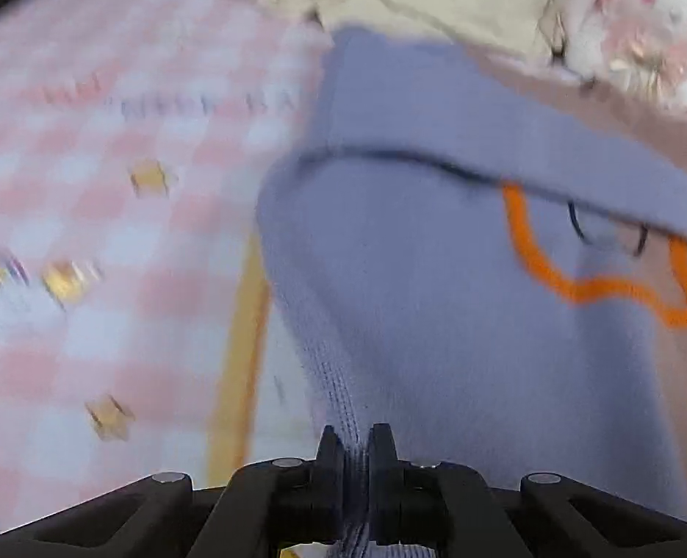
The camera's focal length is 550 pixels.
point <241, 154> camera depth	303 millimeters
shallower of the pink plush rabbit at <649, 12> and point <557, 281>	point <557, 281>
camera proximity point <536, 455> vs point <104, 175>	point <536, 455>
